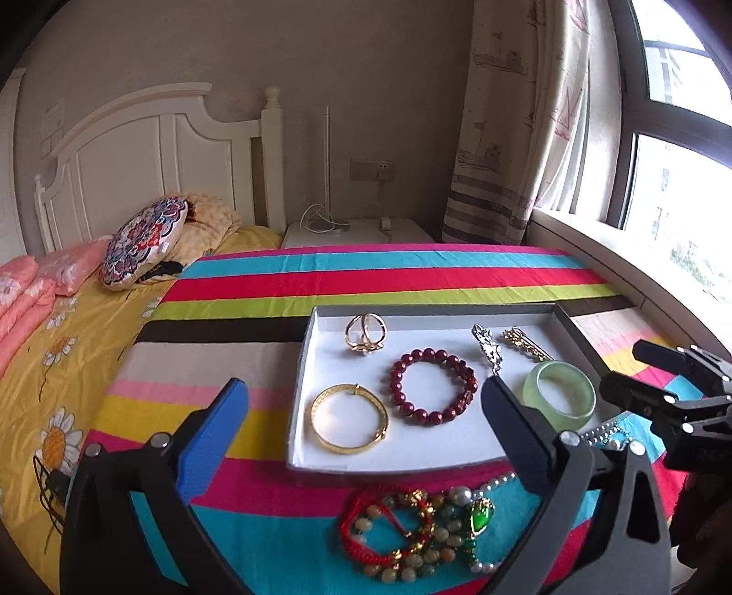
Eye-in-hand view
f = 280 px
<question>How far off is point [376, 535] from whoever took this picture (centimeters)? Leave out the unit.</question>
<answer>12.8</answer>
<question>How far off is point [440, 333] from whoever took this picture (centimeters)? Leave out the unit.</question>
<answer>29.2</answer>
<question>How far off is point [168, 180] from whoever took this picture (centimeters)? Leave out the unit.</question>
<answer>86.2</answer>
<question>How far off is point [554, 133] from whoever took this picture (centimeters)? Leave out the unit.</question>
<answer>50.0</answer>
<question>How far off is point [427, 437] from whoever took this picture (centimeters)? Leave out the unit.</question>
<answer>19.1</answer>
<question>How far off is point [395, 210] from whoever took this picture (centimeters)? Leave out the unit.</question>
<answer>113.4</answer>
